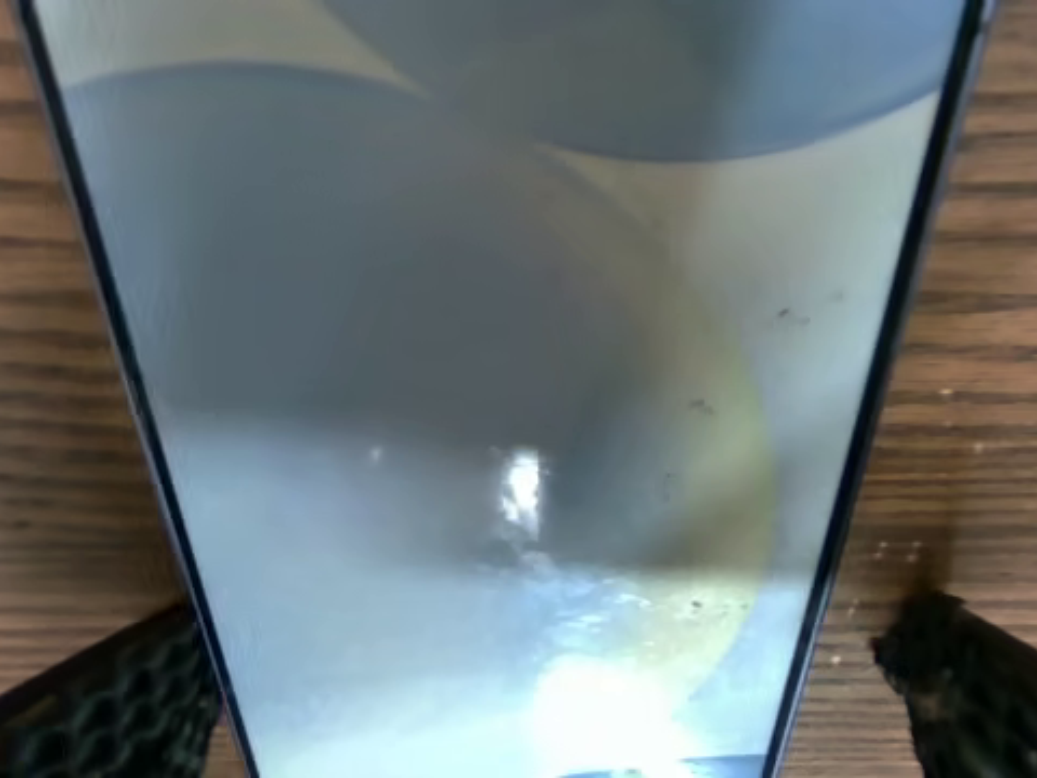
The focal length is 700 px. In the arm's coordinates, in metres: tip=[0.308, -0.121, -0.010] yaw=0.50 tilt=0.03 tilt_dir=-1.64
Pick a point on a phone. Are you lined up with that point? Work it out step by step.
Phone: at (506, 236)
Going straight down, the gripper lands at: (532, 638)
Gap right in the image ≈ -0.002 m
Gap up in the image ≈ 0.056 m
Image right, in the arm's axes = (cos(yaw), sin(yaw)) = (cos(0.50), sin(0.50)) = (0.878, 0.479)
Image up, in the arm's axes = (-sin(yaw), cos(yaw)) = (-0.479, 0.878)
Move = gap right · image right + gap up · image up = -0.002 · (0.878, 0.479) + 0.056 · (-0.479, 0.878) = (-0.029, 0.048) m
Goal = tip + move = (0.308, -0.121) + (-0.029, 0.048) = (0.279, -0.073) m
Distance to move = √((-0.029)² + 0.048²) = 0.056 m
Lined up (within 0.02 m)? 0.056 ≥ 0.02, so no
